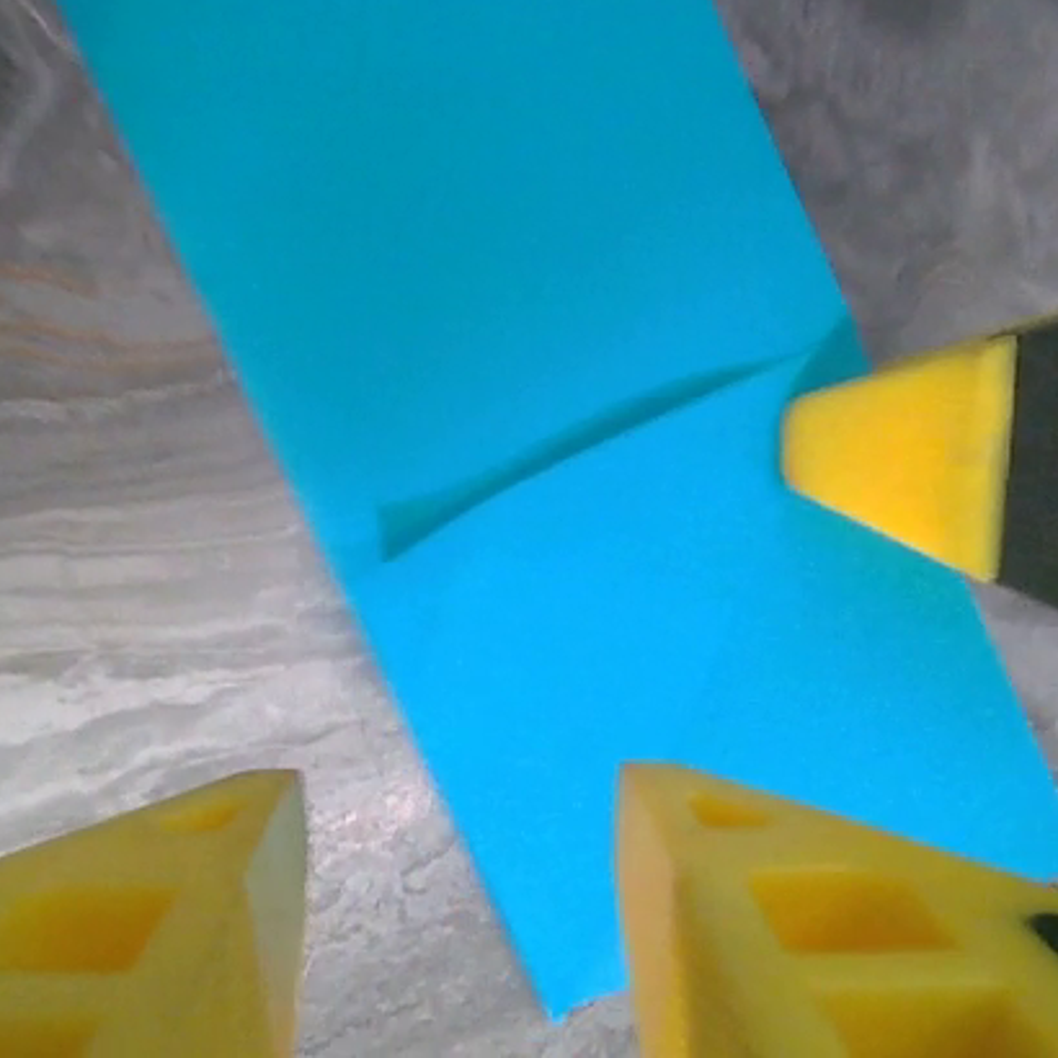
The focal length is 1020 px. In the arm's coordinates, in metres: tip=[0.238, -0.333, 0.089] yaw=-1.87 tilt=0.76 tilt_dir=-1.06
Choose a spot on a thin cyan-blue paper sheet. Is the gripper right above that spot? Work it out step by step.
Thin cyan-blue paper sheet: at (432, 101)
Where the gripper would land: (191, 698)
Error right in the image ~ 0.032 m
Error up in the image ~ 0.094 m
Image right, in the arm's axes = (cos(yaw), sin(yaw)) = (cos(-1.87), sin(-1.87)) = (-0.295, -0.956)
Image up, in the arm's axes = (-sin(yaw), cos(yaw)) = (0.956, -0.295)
Move = error right * image right + error up * image up = 0.032 * (-0.295, -0.956) + 0.094 * (0.956, -0.295) = (0.080, -0.058) m
Target = tip + move = (0.238, -0.333) + (0.080, -0.058) = (0.318, -0.391) m
Distance to move = sqrt(0.080**2 + (-0.058)**2) = 0.099 m
Lined up (within 0.02 m)? 0.099 >= 0.02, so no
